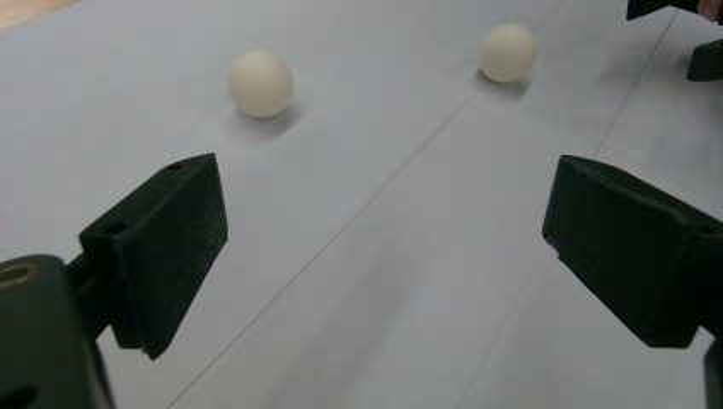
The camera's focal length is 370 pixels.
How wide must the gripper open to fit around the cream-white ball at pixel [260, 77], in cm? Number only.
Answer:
3.7
